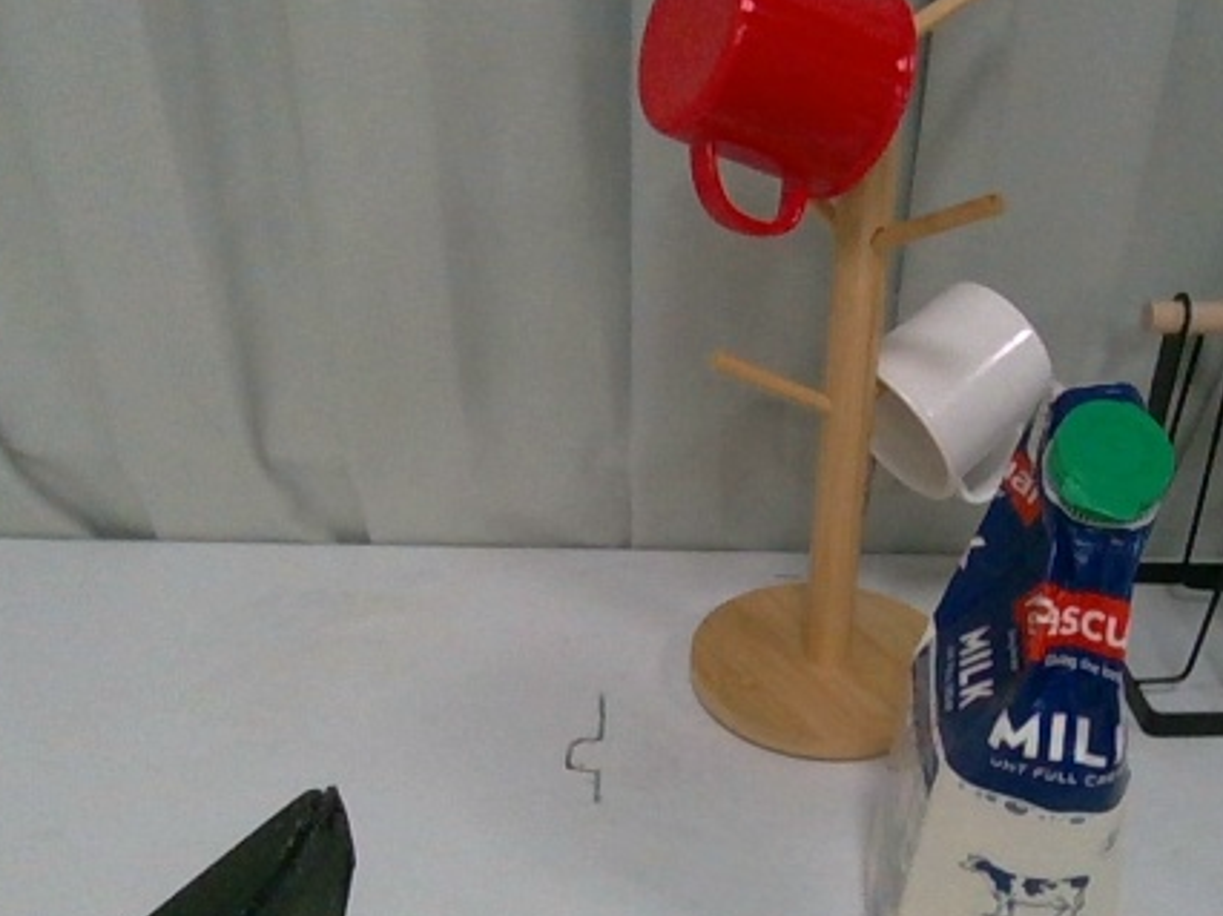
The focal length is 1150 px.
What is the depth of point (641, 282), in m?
0.522
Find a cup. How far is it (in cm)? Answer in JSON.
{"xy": [779, 61], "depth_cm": 35.6}
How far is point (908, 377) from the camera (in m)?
0.462
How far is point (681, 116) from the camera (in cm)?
36.8
